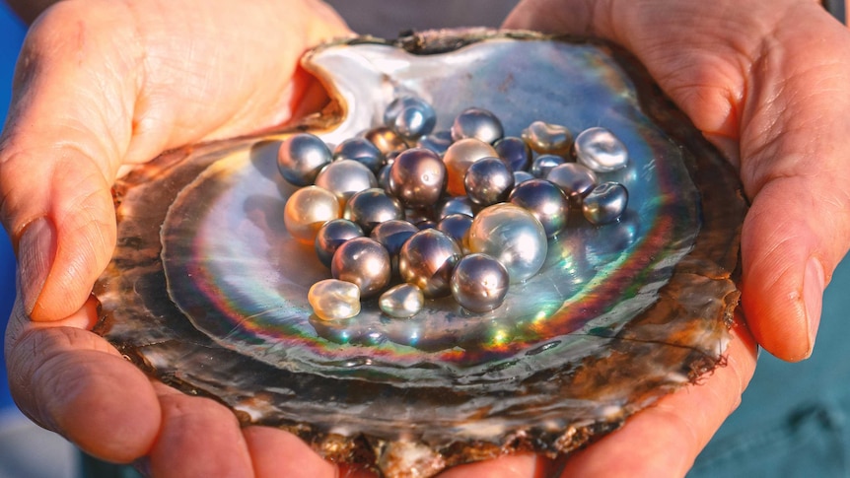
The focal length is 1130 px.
Measured from the camera, the farther of the spot at pixel column 601, row 298 and the pile of pearls is the pile of pearls.
Along the camera's viewing axis, the pearl located at column 510, row 239 is 206 millimeters out.
The real-world distance between the black pearl located at column 429, row 261 and the pile of pearls located at column 441, row 205 is approximately 32 millimeters.
The spot at pixel column 586, row 56 is at a depth of 262 millimeters.
Between the spot at pixel column 754, row 233 and the spot at pixel column 39, row 64, the one that lies farther from the camera is the spot at pixel column 39, row 64.
The black pearl located at column 429, row 261 sits 205 millimeters from the camera.
Going straight from the spot at pixel column 754, row 233 to the pearl located at column 510, row 239 covers 43 millimeters.
